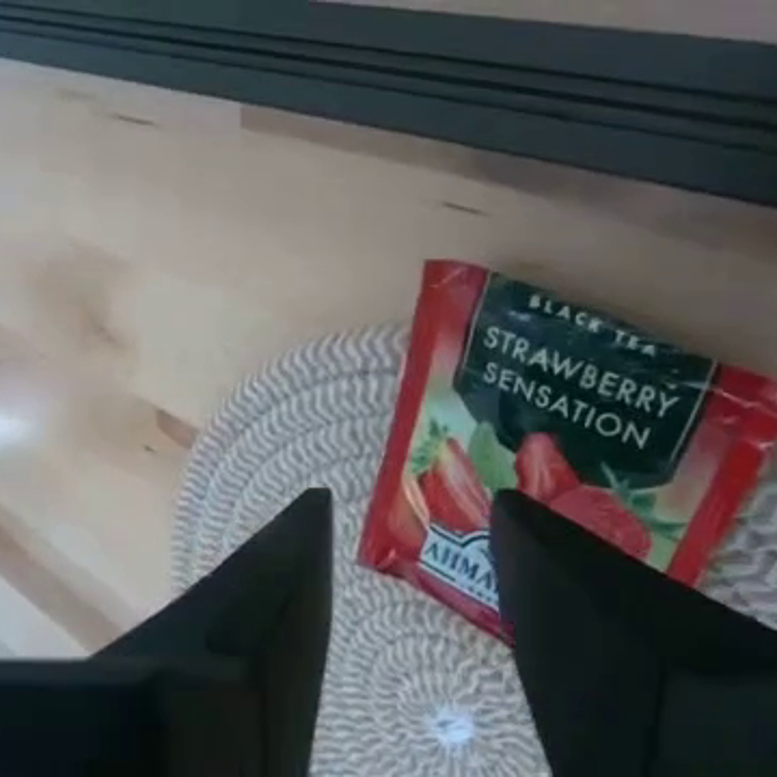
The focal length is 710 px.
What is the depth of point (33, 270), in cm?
23.7
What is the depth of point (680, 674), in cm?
5.7
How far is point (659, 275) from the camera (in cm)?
12.1
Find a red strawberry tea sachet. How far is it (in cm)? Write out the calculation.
Location: (555, 406)
Opposite edges: (396, 413), (720, 540)
Span in pixels = sqrt((720 - 396)^2 + (540 - 413)^2) = 348 px
Real span: about 6.3 cm
Depth = focal length * real span / span in pixels = 710 * 6.3 / 348 = 12.9 cm
